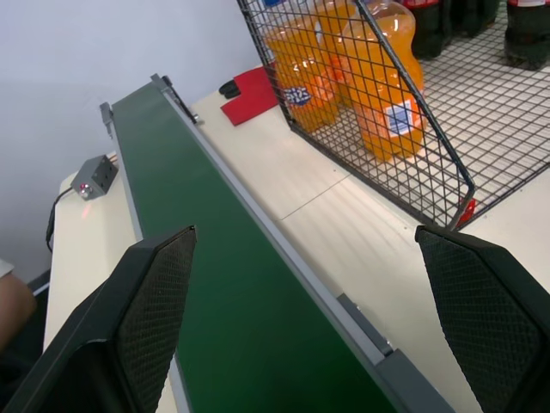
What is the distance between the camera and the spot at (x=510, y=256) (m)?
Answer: Maybe 0.073 metres.
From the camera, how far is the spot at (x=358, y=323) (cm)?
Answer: It's 15.9 centimetres away.
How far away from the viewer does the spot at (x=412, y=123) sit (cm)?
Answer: Approximately 28.9 centimetres.
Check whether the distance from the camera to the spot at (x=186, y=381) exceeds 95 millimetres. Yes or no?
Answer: yes
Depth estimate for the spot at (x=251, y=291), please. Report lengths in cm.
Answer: 18.9 centimetres from the camera.
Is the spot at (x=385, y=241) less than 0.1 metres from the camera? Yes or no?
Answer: no
